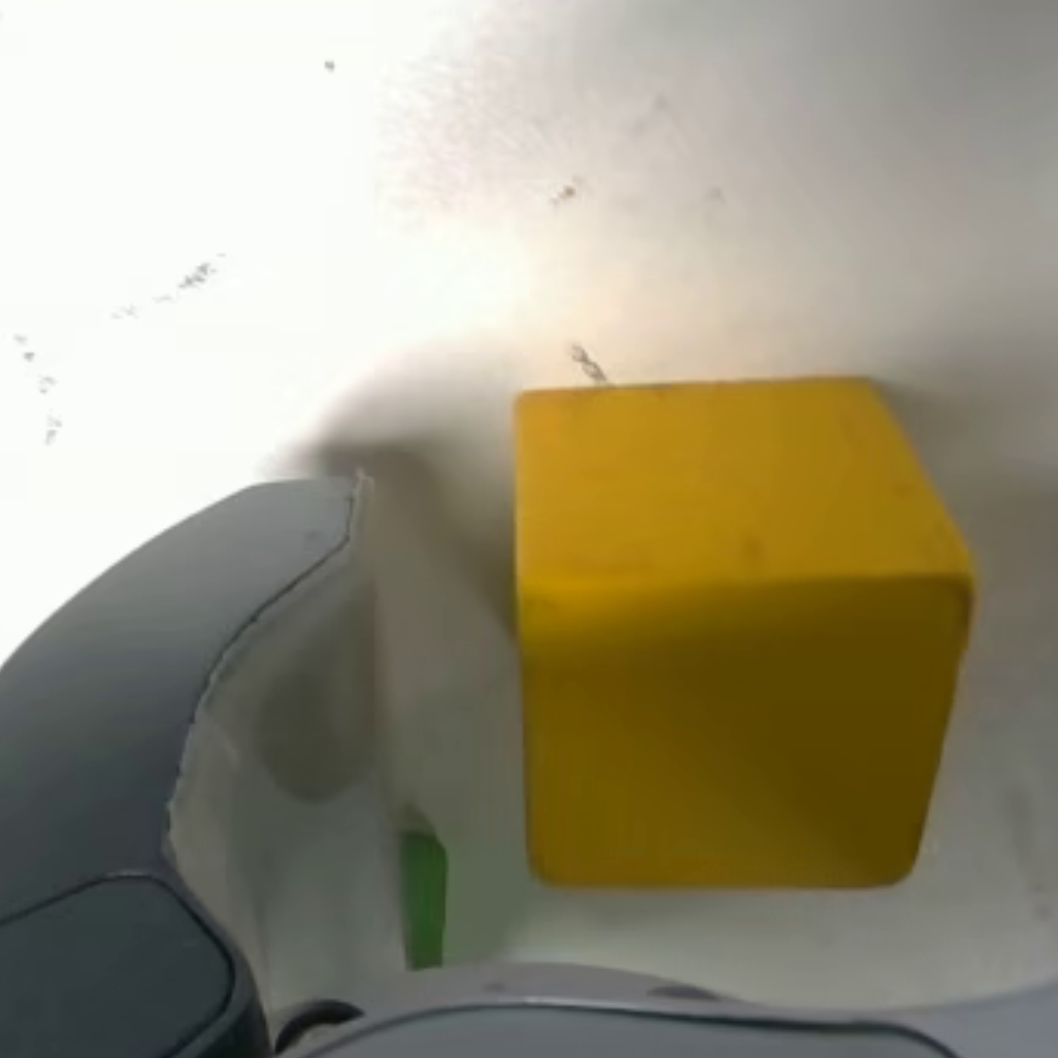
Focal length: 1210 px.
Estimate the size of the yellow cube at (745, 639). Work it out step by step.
Actual span ≈ 5.4 cm
Edges: (745, 385), (745, 886)
Span in pixels = 886 - 385 = 501 px
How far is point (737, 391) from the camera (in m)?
0.135
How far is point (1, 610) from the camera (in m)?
0.166
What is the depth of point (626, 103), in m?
0.121
